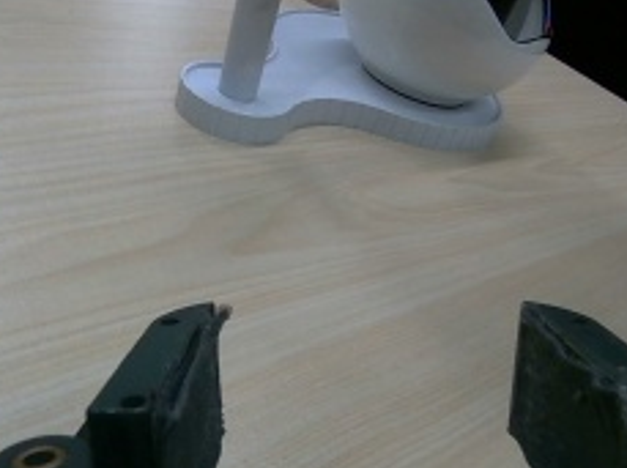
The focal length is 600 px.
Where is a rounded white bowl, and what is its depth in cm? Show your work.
Position in the image: (433, 45)
Opposite edges: (354, 41), (546, 41)
Size in pixels = 546 − 354 = 192 px
Actual size ≈ 11.0 cm
Distance = focal length × actual size / size in pixels = 600 × 11.0 / 192 = 34.4 cm
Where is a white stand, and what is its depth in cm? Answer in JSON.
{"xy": [294, 91], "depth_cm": 32.5}
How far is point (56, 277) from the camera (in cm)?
19.4
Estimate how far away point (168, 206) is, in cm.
24.0
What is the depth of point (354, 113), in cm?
34.4
